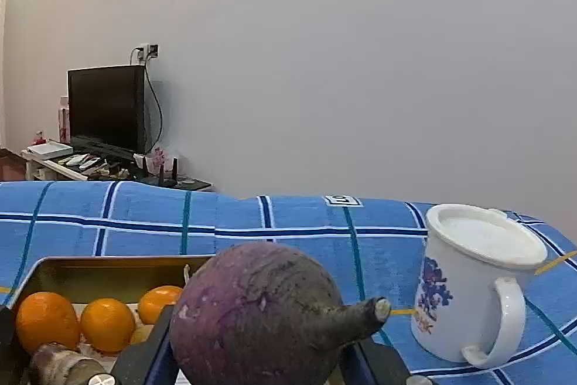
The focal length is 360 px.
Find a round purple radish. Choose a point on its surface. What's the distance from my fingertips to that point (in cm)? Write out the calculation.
Where the fingertips would meet: at (260, 320), depth: about 12.9 cm
Round purple radish: at (260, 329), depth: about 8.1 cm
Ahead = object depth - fingertip depth = 8.1 - 12.9 = -4.8 cm
Right of the fingertips: about 0.0 cm
Down from the fingertips: about -1.1 cm
Straight-line distance = sqrt(ahead^2 + right^2 + down^2) = sqrt((-4.8)^2 + 0.0^2 + (-1.1)^2) = 4.9 cm
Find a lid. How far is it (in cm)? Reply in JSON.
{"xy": [482, 233], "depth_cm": 23.0}
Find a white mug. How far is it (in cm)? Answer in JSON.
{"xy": [479, 265], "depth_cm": 19.4}
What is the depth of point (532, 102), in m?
0.797
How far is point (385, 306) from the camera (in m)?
0.076
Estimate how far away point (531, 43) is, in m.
0.738
